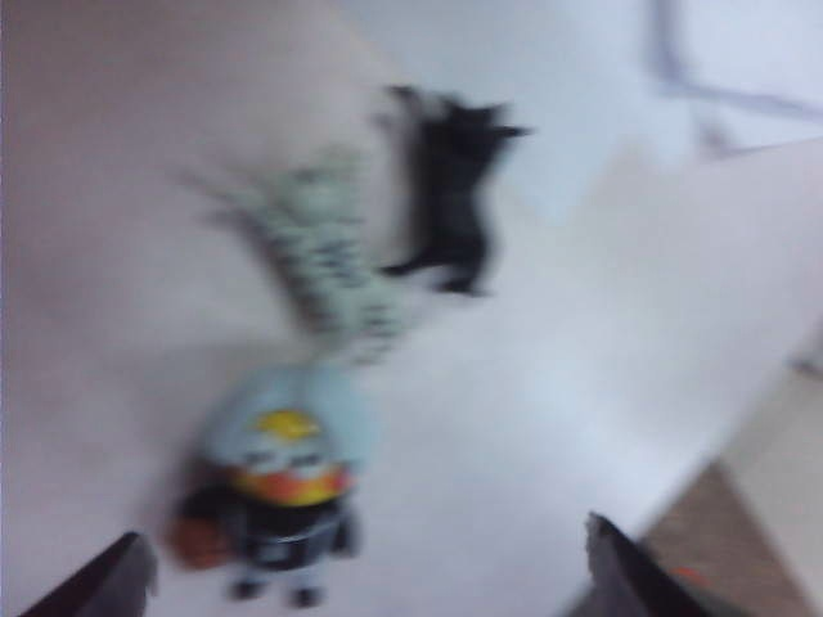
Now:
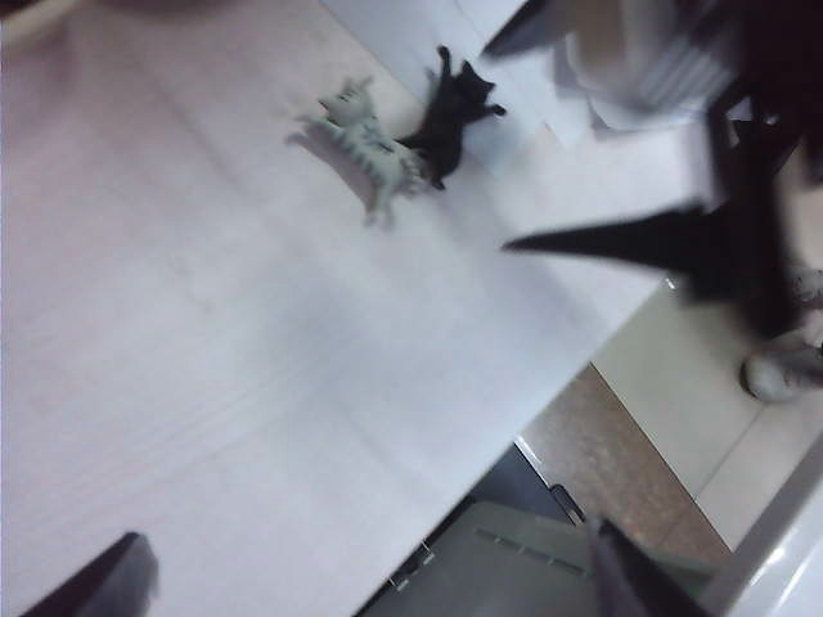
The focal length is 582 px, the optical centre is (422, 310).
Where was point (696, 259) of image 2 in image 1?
moved
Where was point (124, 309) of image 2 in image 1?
out of view
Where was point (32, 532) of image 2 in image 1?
out of view
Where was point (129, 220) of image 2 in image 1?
out of view
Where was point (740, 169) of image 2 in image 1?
out of view
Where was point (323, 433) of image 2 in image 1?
out of view
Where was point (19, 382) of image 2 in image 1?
out of view
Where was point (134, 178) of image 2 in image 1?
out of view
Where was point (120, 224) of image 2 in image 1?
out of view
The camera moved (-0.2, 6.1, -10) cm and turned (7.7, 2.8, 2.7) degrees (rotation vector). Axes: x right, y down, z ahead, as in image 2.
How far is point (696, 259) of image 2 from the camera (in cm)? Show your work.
Same point in image 1: it moved, so can't triangulate
Depth ≈ 17.2 cm
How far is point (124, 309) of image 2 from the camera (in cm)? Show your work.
Same point in image 1: out of view, so can't triangulate
Depth ≈ 22.4 cm
